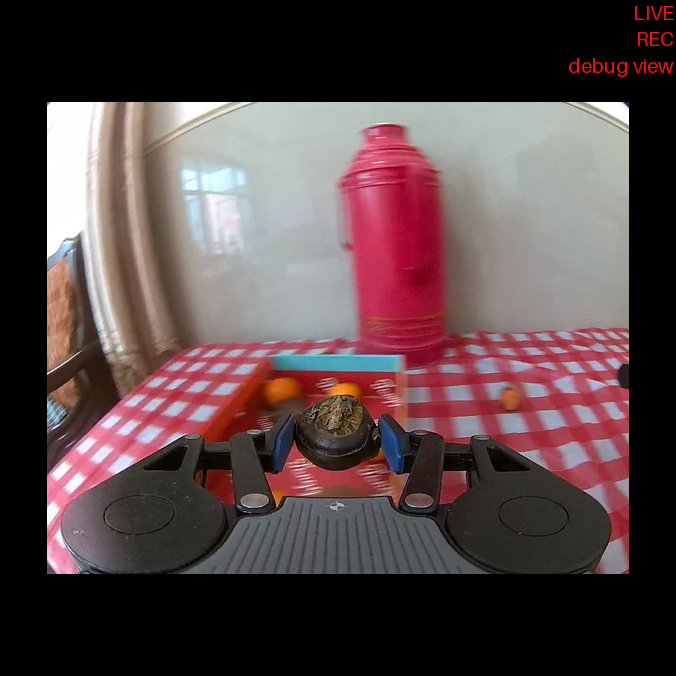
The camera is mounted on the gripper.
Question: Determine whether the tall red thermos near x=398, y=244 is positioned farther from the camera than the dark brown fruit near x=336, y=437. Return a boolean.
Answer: True

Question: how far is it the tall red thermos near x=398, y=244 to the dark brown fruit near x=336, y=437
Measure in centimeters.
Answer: 27.2

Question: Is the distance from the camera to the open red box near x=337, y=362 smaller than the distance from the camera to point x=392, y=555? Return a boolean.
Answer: False

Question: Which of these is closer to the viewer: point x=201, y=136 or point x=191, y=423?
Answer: point x=191, y=423

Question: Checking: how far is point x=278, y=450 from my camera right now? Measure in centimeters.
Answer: 10.1

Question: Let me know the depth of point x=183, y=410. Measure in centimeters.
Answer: 34.2

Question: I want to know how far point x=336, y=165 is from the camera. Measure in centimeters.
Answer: 44.0

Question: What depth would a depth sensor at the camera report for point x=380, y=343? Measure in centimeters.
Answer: 39.5

